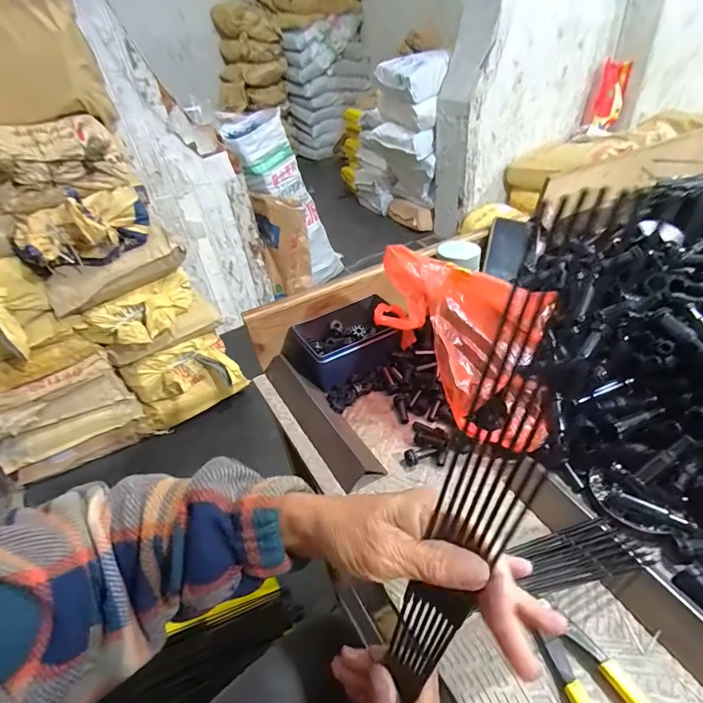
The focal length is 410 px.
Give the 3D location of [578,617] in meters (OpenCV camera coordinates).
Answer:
(0.182, 0.213, 0.315)

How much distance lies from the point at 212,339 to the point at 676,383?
1.62 meters

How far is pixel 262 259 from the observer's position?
7.527 feet

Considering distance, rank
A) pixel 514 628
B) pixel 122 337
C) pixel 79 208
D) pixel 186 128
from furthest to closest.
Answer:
pixel 186 128 → pixel 122 337 → pixel 79 208 → pixel 514 628

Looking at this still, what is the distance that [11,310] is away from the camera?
132.0 cm

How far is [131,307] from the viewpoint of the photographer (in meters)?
1.50

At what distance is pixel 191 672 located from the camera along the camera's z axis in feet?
3.15

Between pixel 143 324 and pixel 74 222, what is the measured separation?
1.269 ft

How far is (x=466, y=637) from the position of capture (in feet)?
1.02

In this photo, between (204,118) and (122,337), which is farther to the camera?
(204,118)

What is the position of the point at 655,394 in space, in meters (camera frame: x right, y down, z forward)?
(0.315, 0.045, 0.420)

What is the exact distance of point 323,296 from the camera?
596 millimetres

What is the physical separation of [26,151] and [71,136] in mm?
136

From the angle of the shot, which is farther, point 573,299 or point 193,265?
point 193,265

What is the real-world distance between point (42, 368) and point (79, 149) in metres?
0.72

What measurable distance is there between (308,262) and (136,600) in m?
2.09

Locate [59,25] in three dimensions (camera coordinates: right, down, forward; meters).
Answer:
(-0.918, -1.023, 1.385)

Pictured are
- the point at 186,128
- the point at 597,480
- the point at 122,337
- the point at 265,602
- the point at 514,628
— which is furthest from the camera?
the point at 186,128

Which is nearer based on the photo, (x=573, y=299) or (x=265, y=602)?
(x=573, y=299)

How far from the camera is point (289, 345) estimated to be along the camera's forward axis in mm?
601

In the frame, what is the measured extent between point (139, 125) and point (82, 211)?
0.83 m

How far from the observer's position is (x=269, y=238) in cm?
226.7

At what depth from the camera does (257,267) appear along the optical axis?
229.0cm
